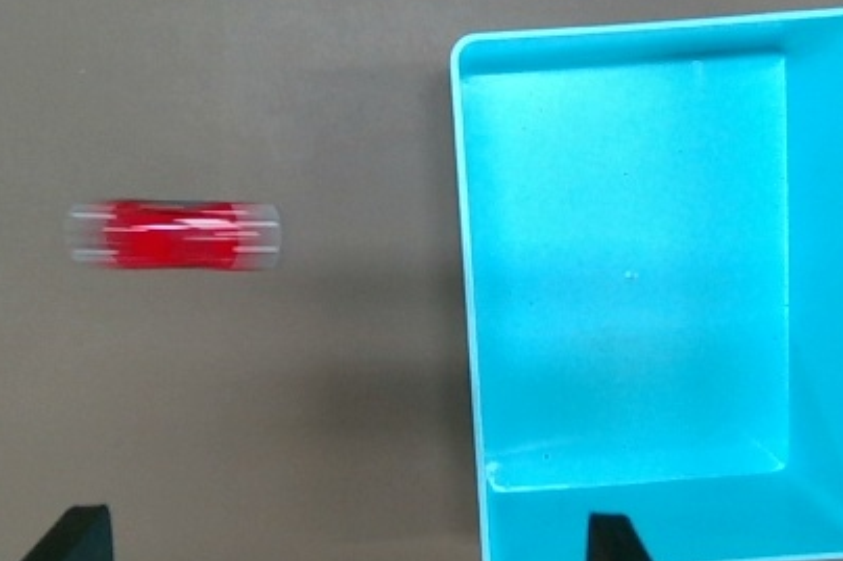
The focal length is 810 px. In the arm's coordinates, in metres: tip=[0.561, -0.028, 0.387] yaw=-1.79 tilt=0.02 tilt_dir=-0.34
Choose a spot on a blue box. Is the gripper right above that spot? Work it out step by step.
Blue box: at (635, 278)
Where the gripper would land: (387, 269)
Offset right in the image ≈ 0.169 m
Offset up in the image ≈ -0.008 m
Image right, in the arm's axes = (cos(yaw), sin(yaw)) = (cos(-1.79), sin(-1.79)) = (-0.217, -0.976)
Image up, in the arm's axes = (-sin(yaw), cos(yaw)) = (0.976, -0.217)
Move = offset right × image right + offset up × image up = 0.169 × (-0.217, -0.976) + (-0.008) × (0.976, -0.217) = (-0.044, -0.163) m
Goal = tip + move = (0.561, -0.028) + (-0.044, -0.163) = (0.517, -0.191) m
Distance to move = √((-0.044)² + (-0.163)²) = 0.169 m
Lined up (within 0.02 m)? 0.169 ≥ 0.02, so no
